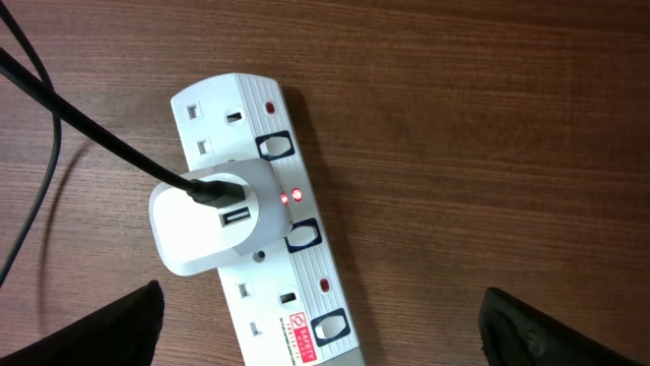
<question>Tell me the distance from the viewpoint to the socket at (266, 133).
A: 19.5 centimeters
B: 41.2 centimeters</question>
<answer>A</answer>
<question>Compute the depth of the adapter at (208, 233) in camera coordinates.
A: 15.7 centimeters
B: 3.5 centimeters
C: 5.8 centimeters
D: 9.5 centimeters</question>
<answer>A</answer>
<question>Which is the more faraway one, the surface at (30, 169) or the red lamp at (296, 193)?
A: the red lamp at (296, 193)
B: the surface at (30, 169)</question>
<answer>B</answer>
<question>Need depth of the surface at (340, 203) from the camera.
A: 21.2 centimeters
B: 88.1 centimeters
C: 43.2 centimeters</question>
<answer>A</answer>
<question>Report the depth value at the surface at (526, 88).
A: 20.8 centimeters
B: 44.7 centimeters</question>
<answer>A</answer>
